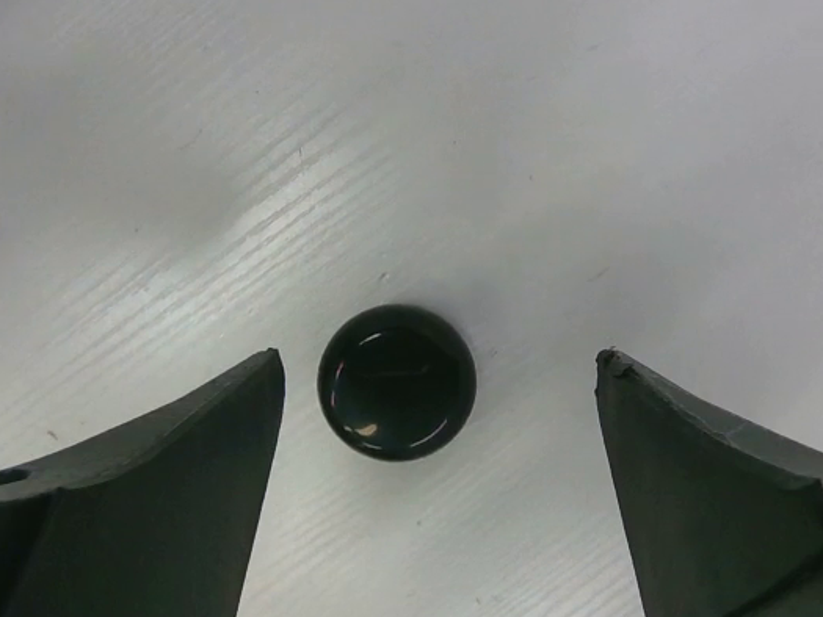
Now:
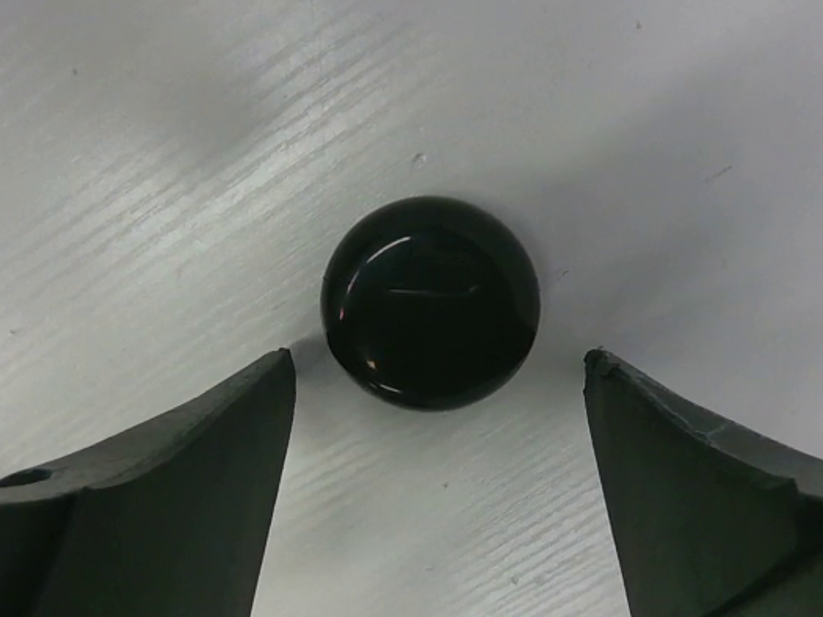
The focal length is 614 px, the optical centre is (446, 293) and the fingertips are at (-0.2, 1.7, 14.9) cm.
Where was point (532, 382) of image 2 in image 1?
[478, 437]
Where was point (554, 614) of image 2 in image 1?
out of view
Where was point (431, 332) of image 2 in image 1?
[398, 402]
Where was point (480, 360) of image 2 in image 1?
[434, 420]
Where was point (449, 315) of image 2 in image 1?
[410, 389]
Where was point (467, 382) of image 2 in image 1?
[429, 436]
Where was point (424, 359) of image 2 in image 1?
[393, 422]
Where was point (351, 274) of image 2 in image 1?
[339, 363]
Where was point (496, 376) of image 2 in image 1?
[448, 431]
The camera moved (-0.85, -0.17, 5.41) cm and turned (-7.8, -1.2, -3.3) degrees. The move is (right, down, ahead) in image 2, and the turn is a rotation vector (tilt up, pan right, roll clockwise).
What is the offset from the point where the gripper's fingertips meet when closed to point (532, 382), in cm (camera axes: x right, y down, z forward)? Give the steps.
In image 1: (478, 437)
Lens distortion: small
Corrected for the turn = (478, 437) rotated by (7.8, 1.2, 3.3) degrees = (484, 353)
Disparity in x = 484 − 532 = -48 px
Pixels from centre = 484 − 446 = 38 px
Depth = (focal length × move right − pixels from centre × move ahead) / disparity = (614 × (-0.85) − 38 × 5.41) / (-48) = (-521.9 − 205.58) / (-48) = -727.48 / (-48) = 15.2 cm
Right of the camera = (x − centre x) × depth / focal length = (532 − 446) × 15.2 / 614 = 2.1 cm
Down from the camera = (y − centre y) × depth / focal length = (382 − 293) × 15.2 / 614 = 2.2 cm
Offset = (right, down, depth) − fingertips = (2.1, 2.2, 15.2) − (-0.2, 1.7, 14.9) = (2.3, 0.5, 0.3) cm
If I closed now, would that point be between the fingertips? maybe
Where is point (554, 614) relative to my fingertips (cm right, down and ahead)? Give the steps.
In image 1: out of view, so can't triangulate
Depth by eye ≈ 16.7 cm
Right of the camera = (x − centre x) × depth / focal length = (554 − 446) × 16.7 / 614 = 2.9 cm
Down from the camera = (y − centre y) × depth / focal length = (614 − 293) × 16.7 / 614 = 8.7 cm
Offset = (right, down, depth) − fingertips = (2.9, 8.7, 16.7) − (-0.2, 1.7, 14.9) = (3.1, 7.0, 1.8) cm
If I closed now, would that point be between the fingertips? no
